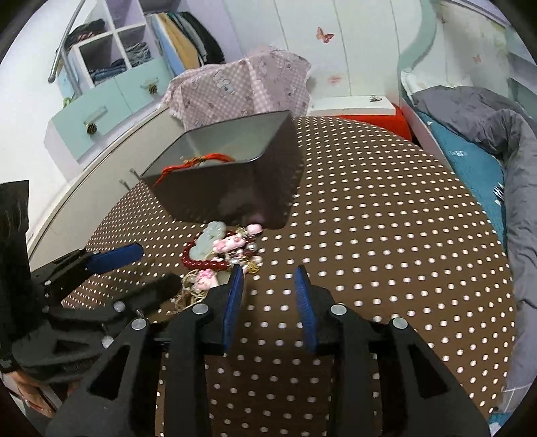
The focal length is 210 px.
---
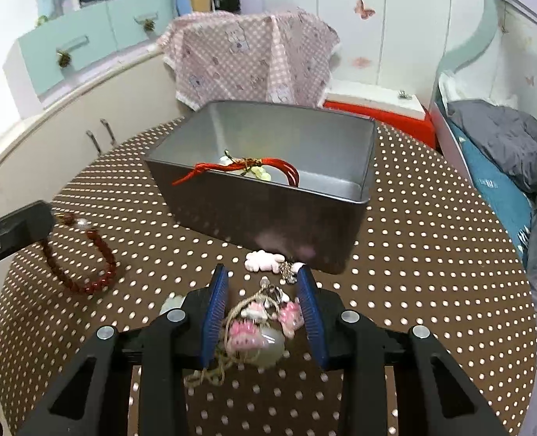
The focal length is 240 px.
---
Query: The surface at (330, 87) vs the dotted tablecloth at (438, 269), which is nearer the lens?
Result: The dotted tablecloth at (438, 269)
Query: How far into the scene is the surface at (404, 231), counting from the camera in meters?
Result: About 0.172 m
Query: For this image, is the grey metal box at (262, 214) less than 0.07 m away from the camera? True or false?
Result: False
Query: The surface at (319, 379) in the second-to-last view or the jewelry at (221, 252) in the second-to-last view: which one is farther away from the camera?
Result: The jewelry at (221, 252) in the second-to-last view
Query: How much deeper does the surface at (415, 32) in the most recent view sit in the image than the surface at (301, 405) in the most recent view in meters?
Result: About 0.774 m
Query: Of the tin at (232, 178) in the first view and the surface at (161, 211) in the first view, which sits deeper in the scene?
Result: The surface at (161, 211) in the first view
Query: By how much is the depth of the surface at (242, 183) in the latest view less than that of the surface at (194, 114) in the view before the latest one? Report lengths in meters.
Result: 0.793 m
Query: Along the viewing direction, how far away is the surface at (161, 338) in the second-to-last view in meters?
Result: About 0.063 m
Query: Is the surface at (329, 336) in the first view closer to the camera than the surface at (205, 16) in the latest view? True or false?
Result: True
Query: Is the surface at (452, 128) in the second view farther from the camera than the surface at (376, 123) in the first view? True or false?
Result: False
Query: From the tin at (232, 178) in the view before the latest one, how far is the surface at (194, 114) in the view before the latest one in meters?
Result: About 0.984 m
